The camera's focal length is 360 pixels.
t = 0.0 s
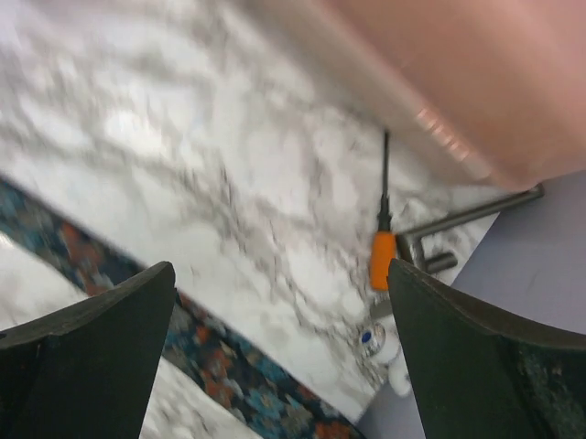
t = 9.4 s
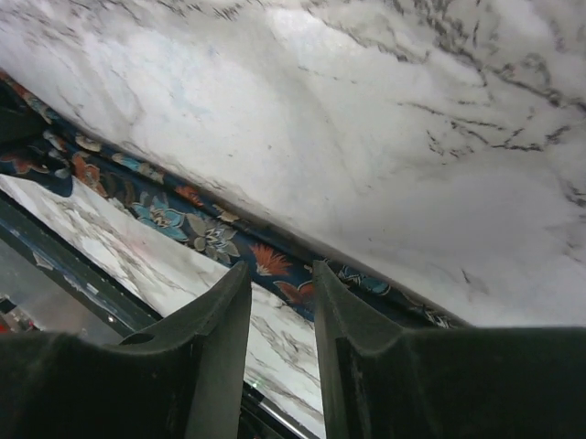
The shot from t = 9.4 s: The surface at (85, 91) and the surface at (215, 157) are 88 millimeters apart.
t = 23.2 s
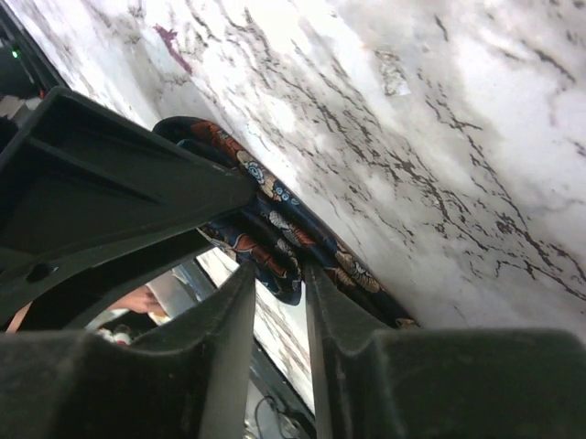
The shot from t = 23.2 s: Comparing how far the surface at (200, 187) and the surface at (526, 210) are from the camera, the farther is the surface at (200, 187).
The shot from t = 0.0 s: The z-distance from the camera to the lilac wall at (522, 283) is 364 millimeters.
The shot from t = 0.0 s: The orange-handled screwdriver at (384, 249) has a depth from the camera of 393 millimeters.
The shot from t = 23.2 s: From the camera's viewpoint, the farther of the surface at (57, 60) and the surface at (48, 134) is the surface at (57, 60).
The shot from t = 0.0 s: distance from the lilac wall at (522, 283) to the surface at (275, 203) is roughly 269 millimeters
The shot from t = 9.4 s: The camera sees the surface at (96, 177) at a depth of 212 millimeters.
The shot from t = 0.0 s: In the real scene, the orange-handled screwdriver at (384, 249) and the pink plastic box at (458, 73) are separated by 196 millimeters, point to point.
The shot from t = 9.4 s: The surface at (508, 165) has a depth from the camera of 107 millimeters.
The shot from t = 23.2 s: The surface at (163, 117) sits 206 millimeters from the camera.
